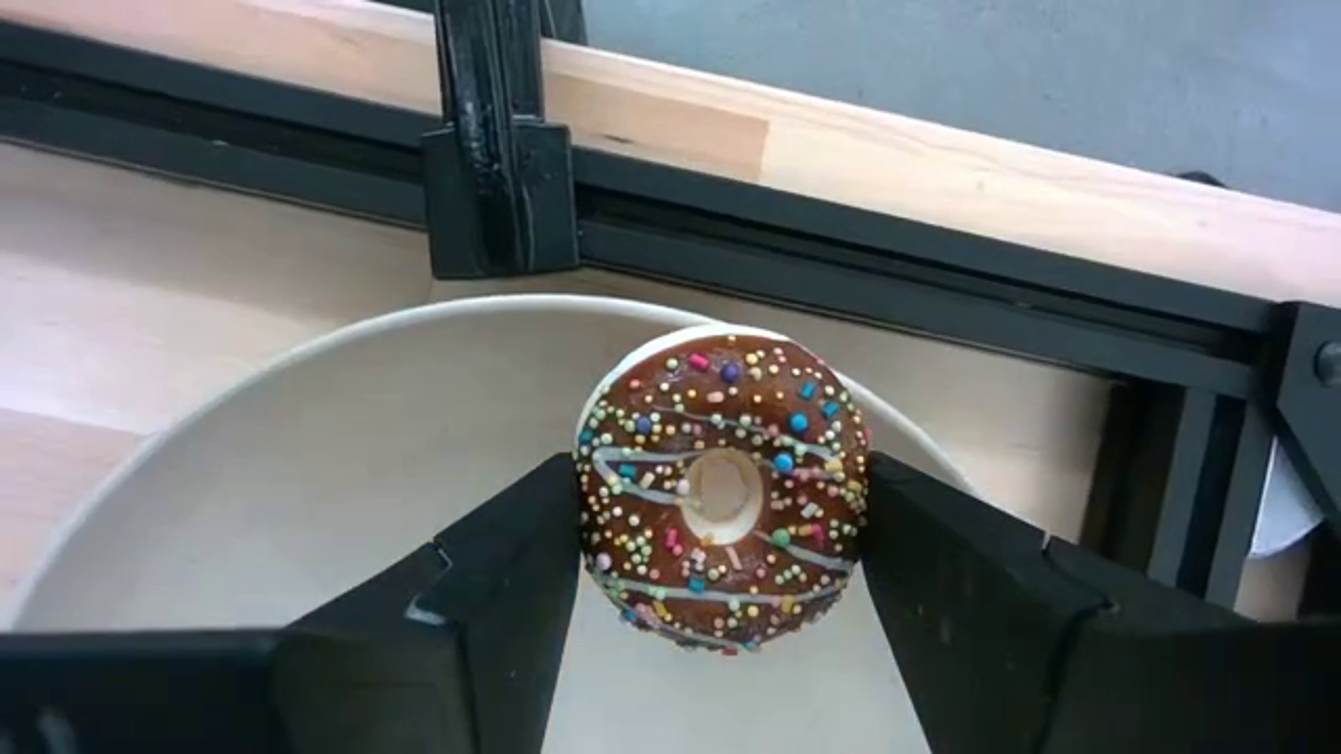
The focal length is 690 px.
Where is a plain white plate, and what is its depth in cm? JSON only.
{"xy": [300, 482], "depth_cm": 12.4}
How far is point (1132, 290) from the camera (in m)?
0.13
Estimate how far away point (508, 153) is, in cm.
11.3
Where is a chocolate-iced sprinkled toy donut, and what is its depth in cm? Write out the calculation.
Position in the image: (723, 438)
Endpoints: (711, 647), (727, 327)
Apparent size = √((727 - 711)² + (647 - 327)²) = 320 px
Real size ≈ 4.7 cm
Distance = focal length · real size / apparent size = 690 · 4.7 / 320 = 10.1 cm
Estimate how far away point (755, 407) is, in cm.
9.6
